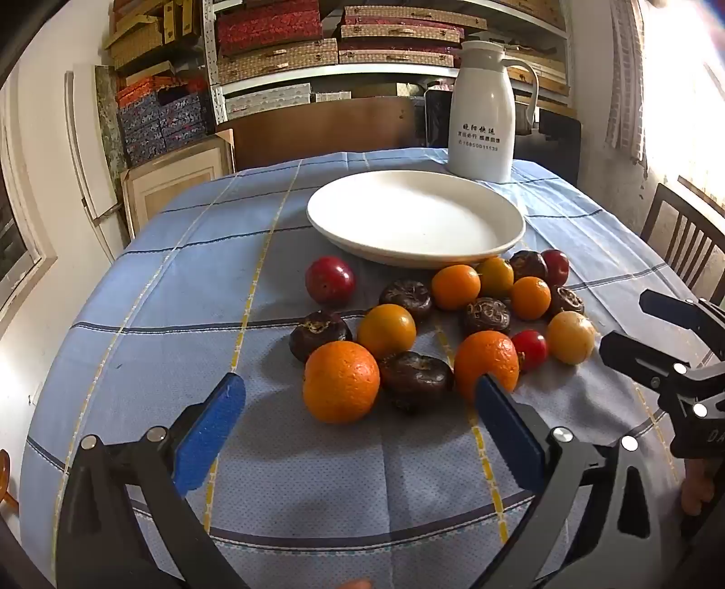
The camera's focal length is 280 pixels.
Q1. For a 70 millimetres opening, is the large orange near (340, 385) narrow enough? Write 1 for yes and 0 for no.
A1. 1

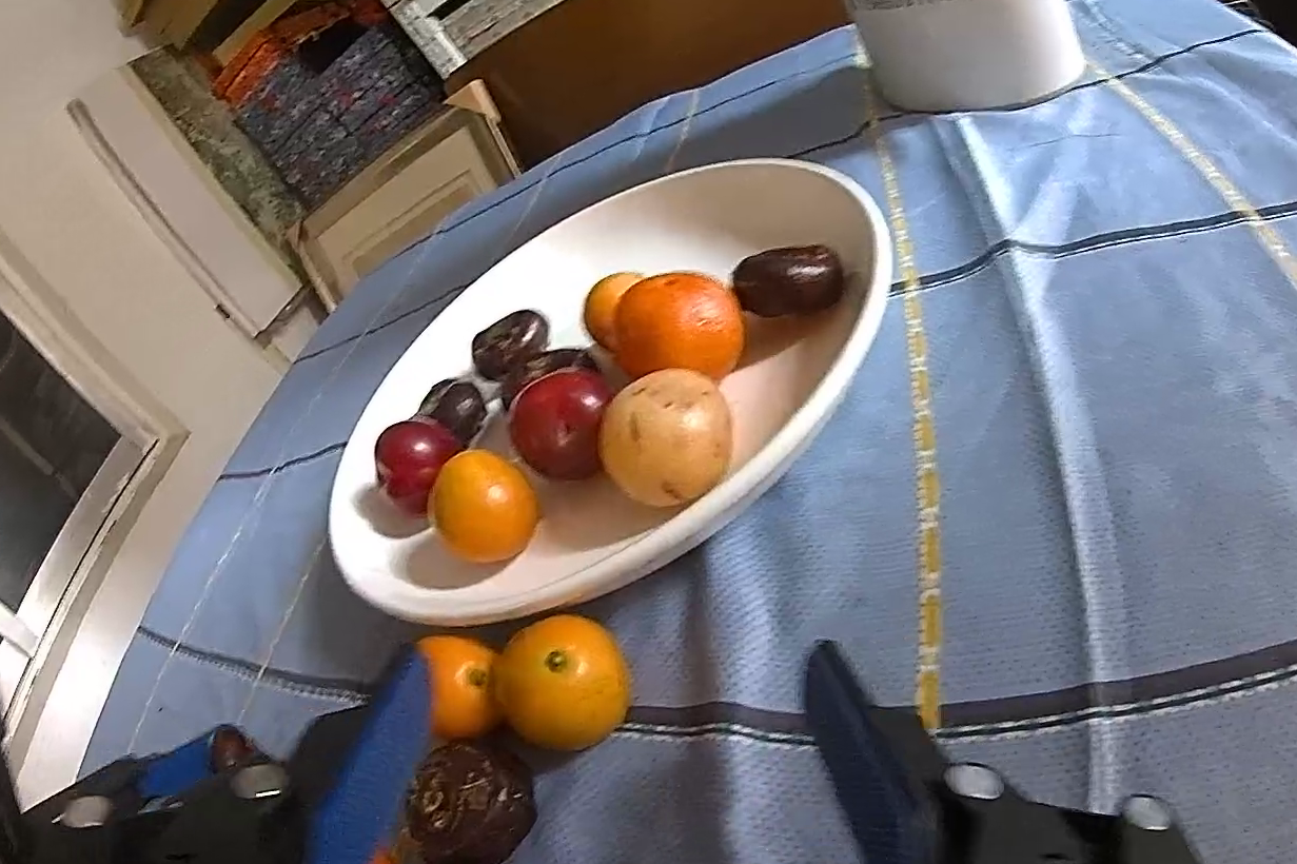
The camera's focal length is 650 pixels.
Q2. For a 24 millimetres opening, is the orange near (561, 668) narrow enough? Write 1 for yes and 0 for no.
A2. 0

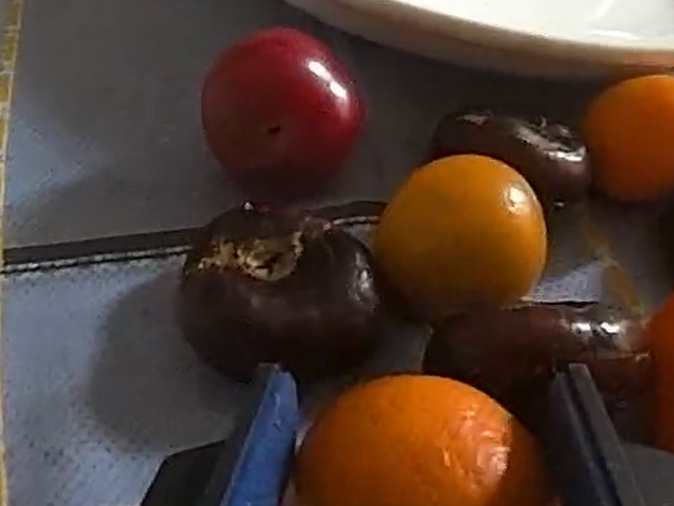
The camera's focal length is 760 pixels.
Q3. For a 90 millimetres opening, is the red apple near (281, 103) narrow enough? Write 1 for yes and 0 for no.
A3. 1

